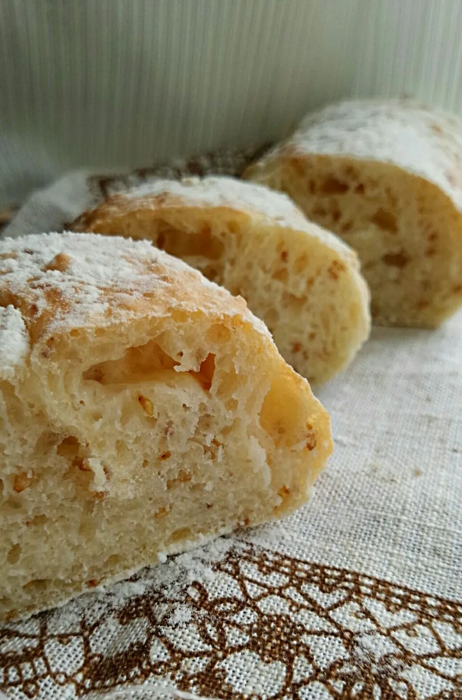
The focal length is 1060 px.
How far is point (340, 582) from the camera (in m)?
0.248
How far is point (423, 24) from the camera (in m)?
0.414
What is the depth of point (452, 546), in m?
0.256
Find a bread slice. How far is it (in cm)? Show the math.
Pixel: (255, 261)
Edge pixels: (138, 187), (369, 330)
Span in pixels = √((369 − 138)² + (330 − 187)²) = 272 px
Actual span ≈ 7.9 cm
Distance from the camera = focal length × actual span / span in pixels = 1060 × 7.9 / 272 = 30.8 cm
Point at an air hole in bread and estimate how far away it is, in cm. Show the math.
Pixel: (283, 414)
Edge pixels: (275, 378), (289, 447)
Span in pixels = √((289 − 275)² + (447 − 378)²) = 70 px
Actual span ≈ 1.7 cm
Distance from the camera = focal length × actual span / span in pixels = 1060 × 1.7 / 70 = 25.7 cm
